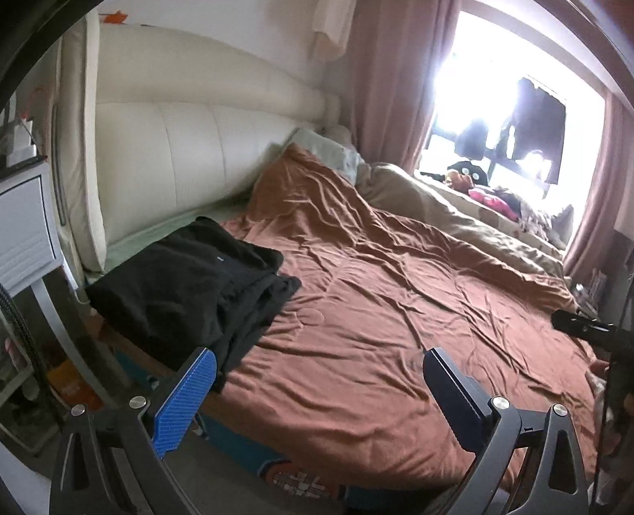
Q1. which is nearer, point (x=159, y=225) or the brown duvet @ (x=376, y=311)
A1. The brown duvet @ (x=376, y=311).

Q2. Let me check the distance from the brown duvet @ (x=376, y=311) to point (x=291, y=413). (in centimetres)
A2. 33 cm.

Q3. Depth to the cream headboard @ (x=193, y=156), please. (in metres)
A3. 0.65 m.

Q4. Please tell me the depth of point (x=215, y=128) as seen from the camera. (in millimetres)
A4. 717 mm.

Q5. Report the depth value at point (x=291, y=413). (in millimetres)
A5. 285 mm.

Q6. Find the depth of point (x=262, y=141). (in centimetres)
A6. 96 cm.

